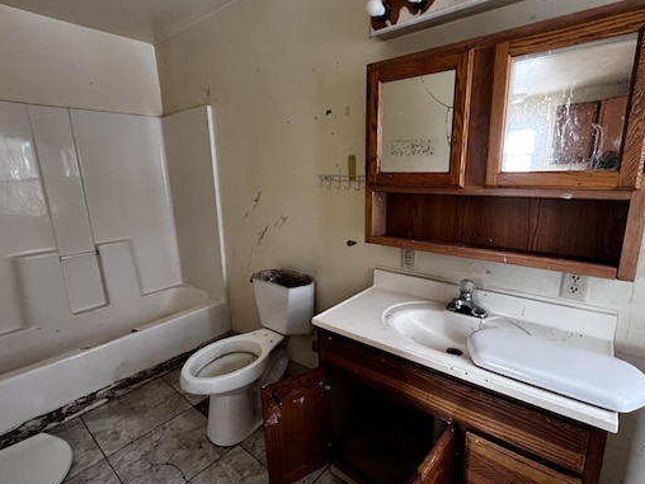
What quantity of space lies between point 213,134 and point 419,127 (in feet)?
5.04

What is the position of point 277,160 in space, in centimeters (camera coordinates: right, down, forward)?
(-24, -46, 184)

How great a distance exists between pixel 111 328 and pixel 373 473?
207 cm

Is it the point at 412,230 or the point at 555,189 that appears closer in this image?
the point at 555,189

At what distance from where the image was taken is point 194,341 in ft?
7.72

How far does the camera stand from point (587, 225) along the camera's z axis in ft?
3.12

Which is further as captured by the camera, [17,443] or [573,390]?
[17,443]

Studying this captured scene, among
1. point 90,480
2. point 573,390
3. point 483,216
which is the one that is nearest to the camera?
point 573,390

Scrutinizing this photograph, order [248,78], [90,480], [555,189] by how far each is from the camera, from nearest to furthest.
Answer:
1. [555,189]
2. [90,480]
3. [248,78]

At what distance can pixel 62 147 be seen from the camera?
2212 mm

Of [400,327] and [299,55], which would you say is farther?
[299,55]

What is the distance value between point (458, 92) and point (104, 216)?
2433 millimetres

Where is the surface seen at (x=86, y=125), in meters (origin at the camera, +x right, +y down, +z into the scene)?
(-1.56, -0.78, 2.28)

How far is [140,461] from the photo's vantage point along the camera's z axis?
1.59 metres

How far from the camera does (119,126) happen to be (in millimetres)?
2410

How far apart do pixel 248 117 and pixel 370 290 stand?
1247mm

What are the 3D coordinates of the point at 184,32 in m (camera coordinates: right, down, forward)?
(-0.90, -1.39, 2.22)

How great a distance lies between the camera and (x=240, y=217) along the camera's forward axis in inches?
84.8

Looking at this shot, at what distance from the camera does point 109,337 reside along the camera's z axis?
237cm

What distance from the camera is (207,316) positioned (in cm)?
238

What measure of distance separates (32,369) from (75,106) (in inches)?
63.5

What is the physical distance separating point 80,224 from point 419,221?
2.26 m

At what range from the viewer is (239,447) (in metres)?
1.62
